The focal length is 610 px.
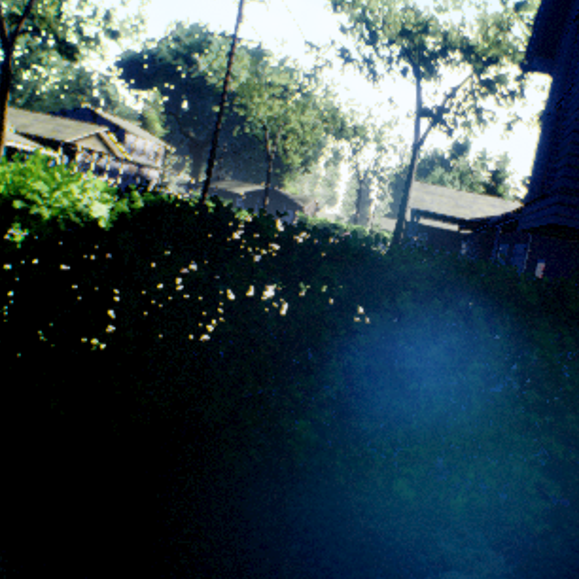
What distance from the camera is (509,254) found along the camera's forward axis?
71.7ft

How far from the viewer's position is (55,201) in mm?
5627

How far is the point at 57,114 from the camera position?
8200 centimetres

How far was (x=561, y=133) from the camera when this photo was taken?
9.27 m

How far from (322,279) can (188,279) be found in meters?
1.16

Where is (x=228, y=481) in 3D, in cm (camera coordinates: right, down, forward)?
(-45, 158, 528)

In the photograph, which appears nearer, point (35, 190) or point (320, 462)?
point (320, 462)

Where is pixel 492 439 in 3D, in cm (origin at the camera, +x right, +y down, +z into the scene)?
(170, 125, 484)

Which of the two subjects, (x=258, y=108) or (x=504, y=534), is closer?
(x=504, y=534)

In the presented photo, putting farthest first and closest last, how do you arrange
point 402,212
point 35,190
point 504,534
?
point 402,212 → point 35,190 → point 504,534

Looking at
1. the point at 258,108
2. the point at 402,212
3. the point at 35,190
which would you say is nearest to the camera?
the point at 35,190

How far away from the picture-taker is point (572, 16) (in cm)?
1037

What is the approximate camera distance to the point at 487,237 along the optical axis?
38144mm

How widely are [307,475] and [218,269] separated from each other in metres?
2.04

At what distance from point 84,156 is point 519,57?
1989 inches

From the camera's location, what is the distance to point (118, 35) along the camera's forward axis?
4381 cm

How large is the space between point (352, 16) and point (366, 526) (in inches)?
1413

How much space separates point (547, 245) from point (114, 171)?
71.5m

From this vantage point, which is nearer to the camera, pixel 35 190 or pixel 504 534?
pixel 504 534

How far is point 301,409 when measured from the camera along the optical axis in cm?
511

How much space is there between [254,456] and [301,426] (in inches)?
17.9

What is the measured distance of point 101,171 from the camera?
76552 millimetres

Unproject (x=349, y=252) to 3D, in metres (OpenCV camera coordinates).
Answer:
(0.53, -0.32, 5.12)
